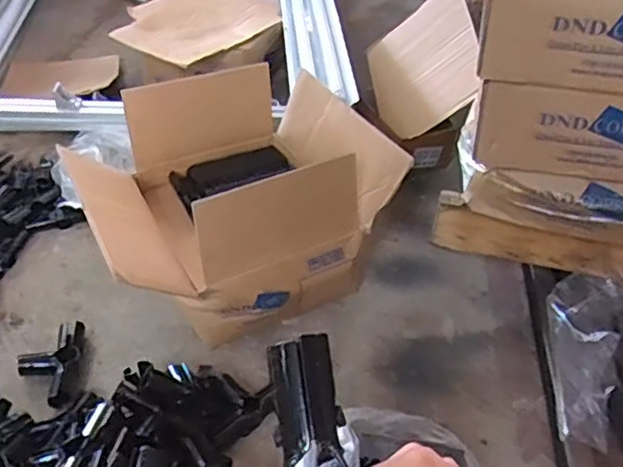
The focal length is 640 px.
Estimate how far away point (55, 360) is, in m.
0.904
